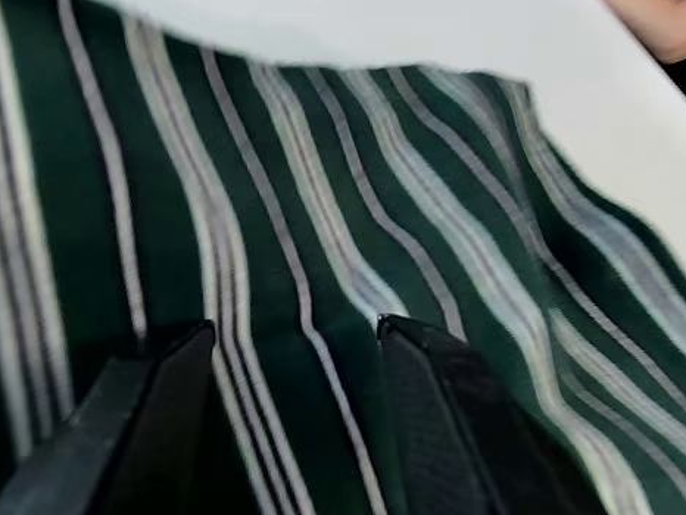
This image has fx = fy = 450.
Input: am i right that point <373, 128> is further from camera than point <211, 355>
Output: yes
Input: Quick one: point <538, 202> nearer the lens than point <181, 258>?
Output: no
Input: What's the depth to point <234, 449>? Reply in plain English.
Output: Point <234, 449> sits about 94 millimetres away.
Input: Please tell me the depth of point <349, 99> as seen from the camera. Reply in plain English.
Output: Looks like 182 millimetres.
